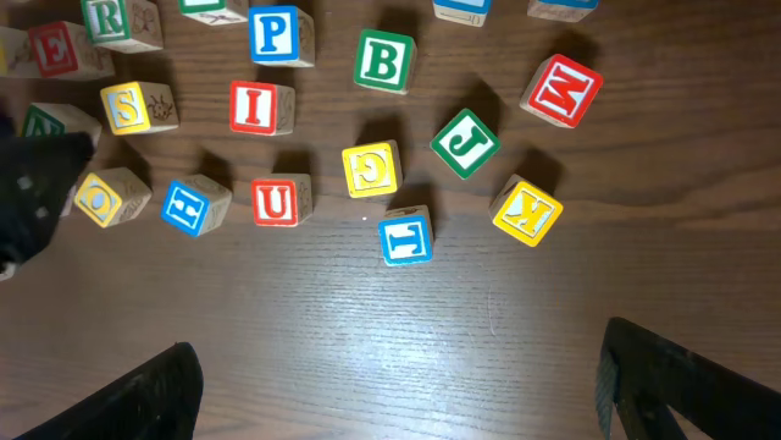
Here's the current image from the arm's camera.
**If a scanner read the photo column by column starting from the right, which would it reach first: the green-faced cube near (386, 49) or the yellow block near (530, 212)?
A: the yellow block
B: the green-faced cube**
A

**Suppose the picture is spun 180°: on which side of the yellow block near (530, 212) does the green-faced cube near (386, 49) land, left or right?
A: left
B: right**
B

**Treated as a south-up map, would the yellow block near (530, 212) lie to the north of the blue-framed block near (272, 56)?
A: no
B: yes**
B

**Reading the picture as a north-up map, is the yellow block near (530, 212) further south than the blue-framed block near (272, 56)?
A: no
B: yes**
B

